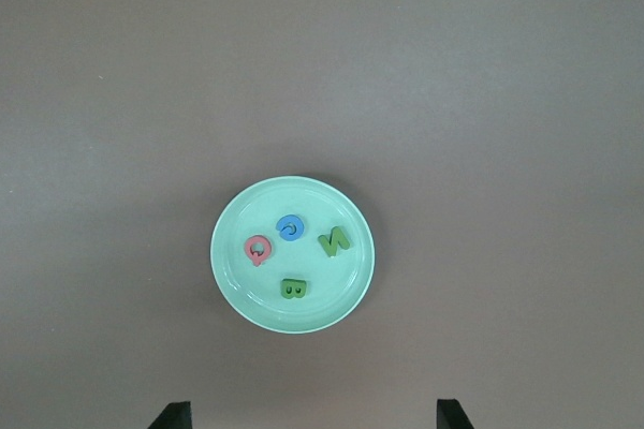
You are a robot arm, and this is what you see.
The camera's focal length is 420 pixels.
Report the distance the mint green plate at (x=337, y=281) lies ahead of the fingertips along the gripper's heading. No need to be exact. approximately 37 centimeters
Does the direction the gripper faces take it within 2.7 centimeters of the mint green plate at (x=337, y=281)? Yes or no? yes
